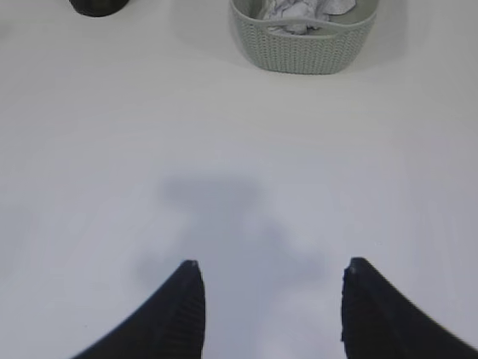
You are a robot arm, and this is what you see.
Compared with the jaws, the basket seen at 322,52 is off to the right.
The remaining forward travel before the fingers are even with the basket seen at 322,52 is 34.9cm.
